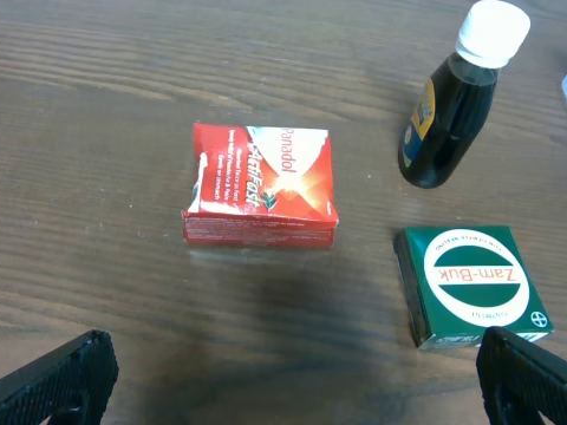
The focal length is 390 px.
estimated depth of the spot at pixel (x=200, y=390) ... 184 mm
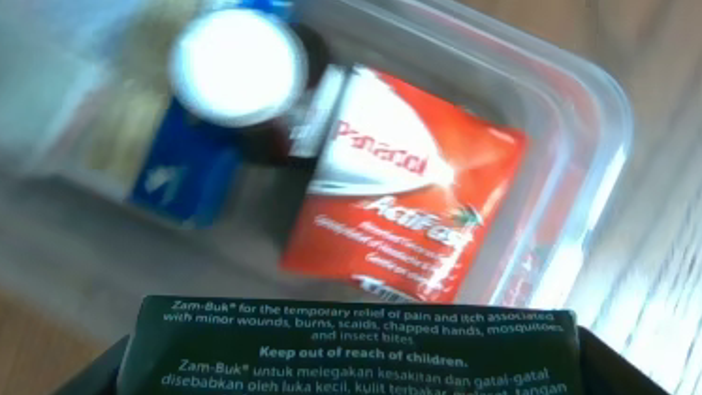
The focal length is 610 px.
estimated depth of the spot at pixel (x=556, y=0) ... 260 mm
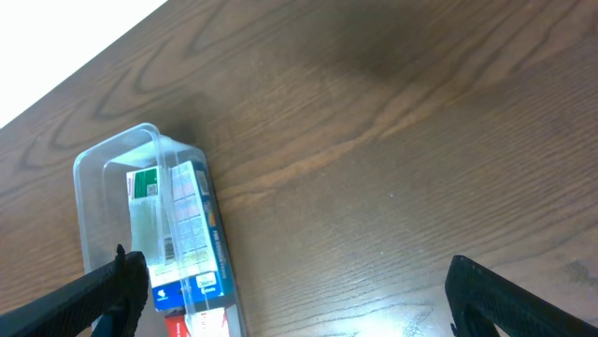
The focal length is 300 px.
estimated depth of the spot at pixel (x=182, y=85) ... 442 mm
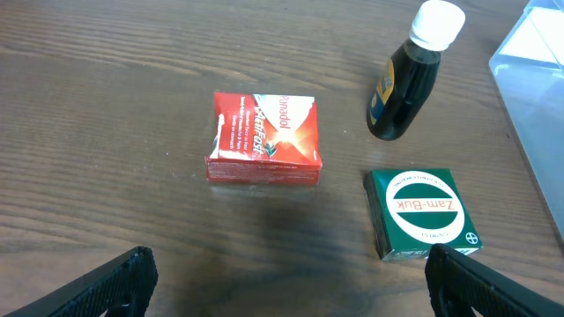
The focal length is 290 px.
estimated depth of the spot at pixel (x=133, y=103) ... 267 mm
